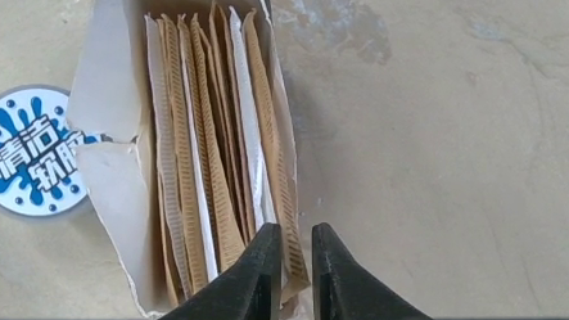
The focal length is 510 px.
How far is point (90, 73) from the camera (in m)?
0.183
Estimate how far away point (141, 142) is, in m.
0.200
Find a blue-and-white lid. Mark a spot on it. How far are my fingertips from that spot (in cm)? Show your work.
Where the fingertips would meet: at (296, 232), depth ~ 15.0 cm
Blue-and-white lid: at (22, 140), depth ~ 22.9 cm
Forward = object depth - fingertip depth = 22.9 - 15.0 = 7.9 cm
Right of the fingertips ~ -12.6 cm
Down from the fingertips ~ -3.3 cm
Total distance = sqrt(forward**2 + right**2 + down**2) = sqrt(7.9**2 + (-12.6)**2 + (-3.3)**2) = 15.2 cm
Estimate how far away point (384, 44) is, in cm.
31.8
